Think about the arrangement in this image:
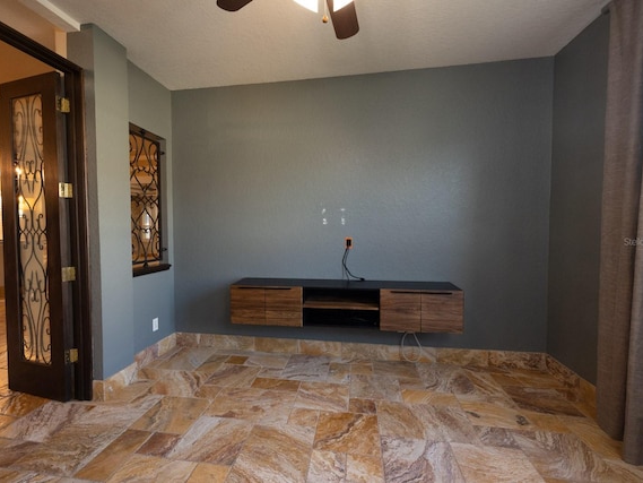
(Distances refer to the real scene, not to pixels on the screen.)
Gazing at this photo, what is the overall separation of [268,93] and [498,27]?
2065 millimetres

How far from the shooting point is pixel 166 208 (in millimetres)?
3144

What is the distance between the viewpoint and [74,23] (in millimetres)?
2079

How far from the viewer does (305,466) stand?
161 centimetres

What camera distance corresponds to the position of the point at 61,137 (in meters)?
2.10

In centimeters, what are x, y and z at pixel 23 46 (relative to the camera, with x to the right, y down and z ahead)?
(-199, -129, 184)

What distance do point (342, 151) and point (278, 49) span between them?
1065 mm

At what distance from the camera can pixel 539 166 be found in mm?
2830

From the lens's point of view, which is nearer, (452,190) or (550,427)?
(550,427)

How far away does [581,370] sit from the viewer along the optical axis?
2.44 m

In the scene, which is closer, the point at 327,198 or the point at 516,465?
the point at 516,465

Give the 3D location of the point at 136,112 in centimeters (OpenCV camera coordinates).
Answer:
(-179, -124, 272)

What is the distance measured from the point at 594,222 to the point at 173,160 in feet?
12.7

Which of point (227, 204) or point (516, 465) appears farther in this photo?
point (227, 204)

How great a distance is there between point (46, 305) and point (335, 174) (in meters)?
2.73

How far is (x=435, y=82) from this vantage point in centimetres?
291

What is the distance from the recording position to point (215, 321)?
3239mm

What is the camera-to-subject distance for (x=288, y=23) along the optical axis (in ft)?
7.19

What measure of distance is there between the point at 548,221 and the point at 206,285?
3474 millimetres

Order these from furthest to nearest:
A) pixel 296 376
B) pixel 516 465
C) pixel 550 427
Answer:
pixel 296 376
pixel 550 427
pixel 516 465

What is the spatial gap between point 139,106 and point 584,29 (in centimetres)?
384

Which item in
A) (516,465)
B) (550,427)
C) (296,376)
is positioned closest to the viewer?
(516,465)

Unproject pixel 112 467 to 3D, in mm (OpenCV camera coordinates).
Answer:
(-1151, 1239, 1550)
